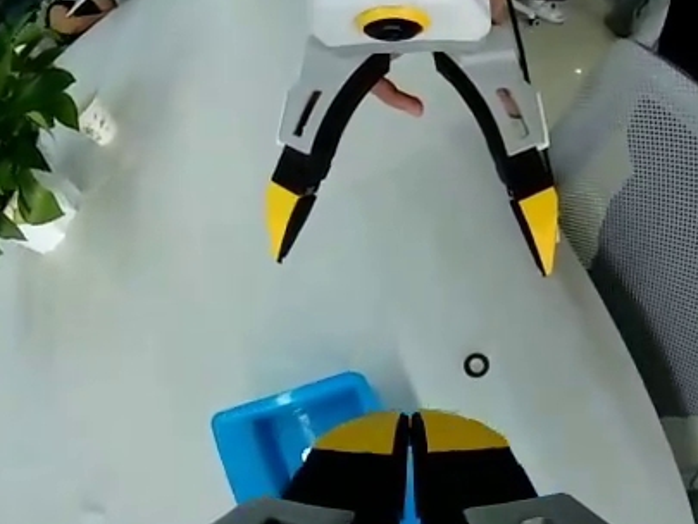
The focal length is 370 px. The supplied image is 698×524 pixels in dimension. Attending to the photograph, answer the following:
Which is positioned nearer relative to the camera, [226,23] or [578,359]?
[578,359]

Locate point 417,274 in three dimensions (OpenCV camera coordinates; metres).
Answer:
(0.056, 0.011, 0.294)

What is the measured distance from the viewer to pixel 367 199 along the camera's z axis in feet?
1.09

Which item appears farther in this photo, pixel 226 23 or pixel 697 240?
pixel 226 23

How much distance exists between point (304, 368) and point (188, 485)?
0.560 ft

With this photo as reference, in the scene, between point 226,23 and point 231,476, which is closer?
point 231,476

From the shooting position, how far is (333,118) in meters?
0.19

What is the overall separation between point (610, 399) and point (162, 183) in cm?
52.7

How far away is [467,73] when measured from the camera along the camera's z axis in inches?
5.99

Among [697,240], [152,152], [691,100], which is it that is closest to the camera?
[691,100]

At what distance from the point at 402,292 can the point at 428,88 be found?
0.24 metres

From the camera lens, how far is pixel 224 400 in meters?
0.29

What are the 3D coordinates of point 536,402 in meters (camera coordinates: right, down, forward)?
(0.137, 0.108, 0.232)

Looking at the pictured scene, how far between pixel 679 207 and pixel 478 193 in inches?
7.05

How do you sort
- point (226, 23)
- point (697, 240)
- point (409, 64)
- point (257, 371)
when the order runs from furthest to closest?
1. point (226, 23)
2. point (409, 64)
3. point (257, 371)
4. point (697, 240)

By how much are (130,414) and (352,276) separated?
0.28 m

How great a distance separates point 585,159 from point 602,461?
255 millimetres

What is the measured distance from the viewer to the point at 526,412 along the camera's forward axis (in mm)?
232

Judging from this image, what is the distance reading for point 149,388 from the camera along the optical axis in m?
0.32

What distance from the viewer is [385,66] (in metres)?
0.18

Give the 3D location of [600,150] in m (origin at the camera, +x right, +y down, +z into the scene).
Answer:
(0.205, -0.092, 0.237)

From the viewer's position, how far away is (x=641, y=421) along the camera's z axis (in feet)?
0.65

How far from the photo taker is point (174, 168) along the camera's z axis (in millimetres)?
420
